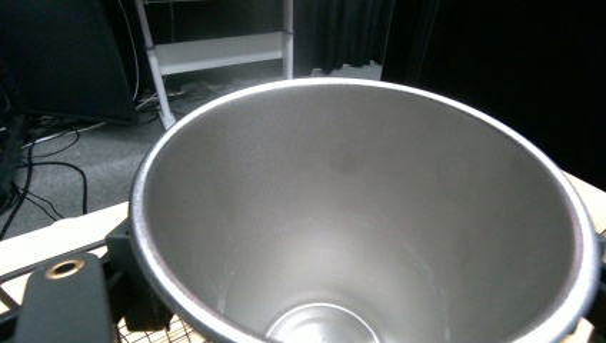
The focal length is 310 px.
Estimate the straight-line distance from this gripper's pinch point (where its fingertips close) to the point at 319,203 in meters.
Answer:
0.009

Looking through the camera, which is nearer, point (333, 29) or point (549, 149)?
point (549, 149)

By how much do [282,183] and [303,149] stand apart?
0.01 m

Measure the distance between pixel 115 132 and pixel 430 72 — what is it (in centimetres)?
156.1

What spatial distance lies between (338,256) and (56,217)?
1.38 metres

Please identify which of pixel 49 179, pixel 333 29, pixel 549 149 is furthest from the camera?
pixel 333 29

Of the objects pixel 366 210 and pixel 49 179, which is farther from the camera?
pixel 49 179

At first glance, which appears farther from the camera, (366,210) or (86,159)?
(86,159)

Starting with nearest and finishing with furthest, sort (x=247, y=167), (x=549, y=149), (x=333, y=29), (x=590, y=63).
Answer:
(x=247, y=167)
(x=590, y=63)
(x=549, y=149)
(x=333, y=29)

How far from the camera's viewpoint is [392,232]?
11.4 centimetres

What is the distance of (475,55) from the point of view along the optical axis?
3.930 ft

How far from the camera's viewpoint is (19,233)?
1078mm

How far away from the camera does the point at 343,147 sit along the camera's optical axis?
10.8 centimetres

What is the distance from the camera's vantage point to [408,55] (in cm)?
139.4

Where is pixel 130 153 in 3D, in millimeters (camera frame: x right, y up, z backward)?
(-805, 85, -1441)

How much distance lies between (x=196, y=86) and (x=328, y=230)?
2.04 meters

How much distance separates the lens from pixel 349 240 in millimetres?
126

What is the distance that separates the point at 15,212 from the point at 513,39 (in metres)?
1.89

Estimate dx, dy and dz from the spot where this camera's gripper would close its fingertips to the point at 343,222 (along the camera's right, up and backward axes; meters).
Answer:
(0.007, -0.013, -0.010)

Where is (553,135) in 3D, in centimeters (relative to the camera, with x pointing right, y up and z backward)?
(81.2, 11.9, -99.7)

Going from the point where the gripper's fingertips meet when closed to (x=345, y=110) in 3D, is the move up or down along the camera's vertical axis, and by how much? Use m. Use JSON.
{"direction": "up", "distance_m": 0.027}

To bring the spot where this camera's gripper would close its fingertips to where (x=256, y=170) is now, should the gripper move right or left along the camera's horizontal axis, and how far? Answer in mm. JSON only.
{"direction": "left", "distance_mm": 25}

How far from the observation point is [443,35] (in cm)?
131.2

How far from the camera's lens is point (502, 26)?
1.08 metres

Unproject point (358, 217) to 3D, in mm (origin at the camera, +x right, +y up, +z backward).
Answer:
(21, -18, -121)

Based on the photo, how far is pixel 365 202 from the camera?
11.7 cm

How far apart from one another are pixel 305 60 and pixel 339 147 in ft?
7.52
